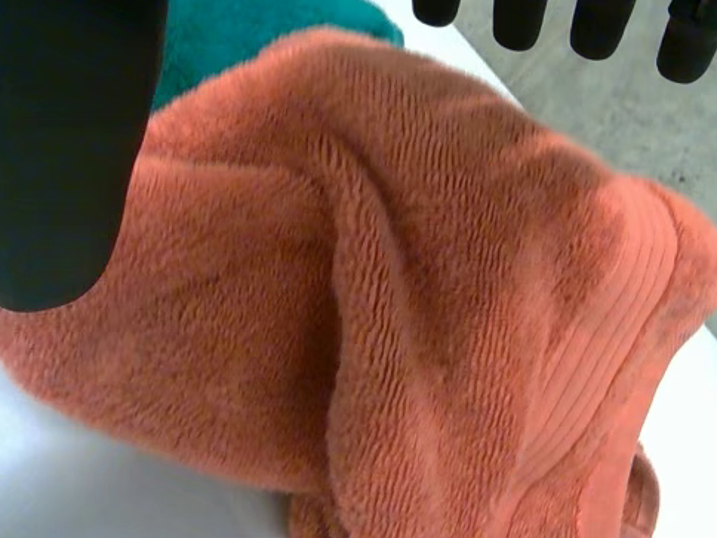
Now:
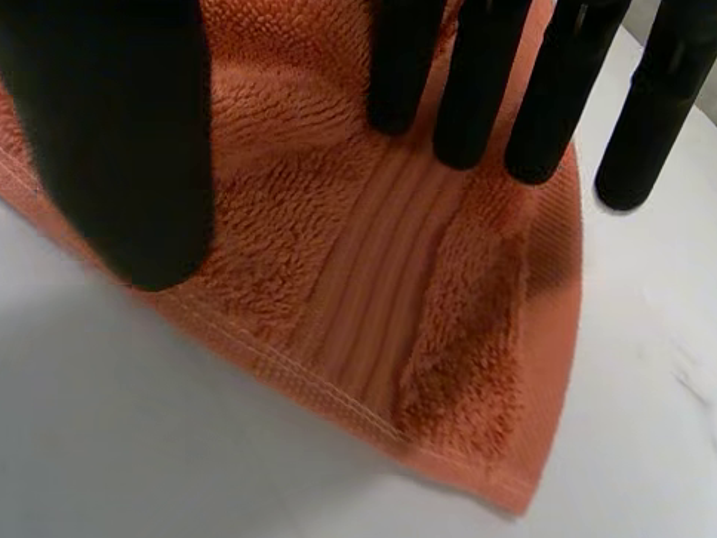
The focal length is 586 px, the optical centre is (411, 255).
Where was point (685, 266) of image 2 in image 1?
hidden
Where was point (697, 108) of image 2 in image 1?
hidden
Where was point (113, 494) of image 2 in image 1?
out of view
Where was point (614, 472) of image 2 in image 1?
out of view
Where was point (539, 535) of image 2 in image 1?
out of view
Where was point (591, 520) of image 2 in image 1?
out of view
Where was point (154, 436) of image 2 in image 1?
out of view
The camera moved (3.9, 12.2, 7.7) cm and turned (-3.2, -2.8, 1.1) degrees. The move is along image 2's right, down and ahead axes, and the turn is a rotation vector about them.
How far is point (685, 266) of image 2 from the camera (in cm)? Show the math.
Same point in image 1: hidden, so can't triangulate
Depth by eye ≈ 26.7 cm
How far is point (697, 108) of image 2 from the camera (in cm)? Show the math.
Same point in image 1: hidden, so can't triangulate
Depth by eye ≈ 52.4 cm
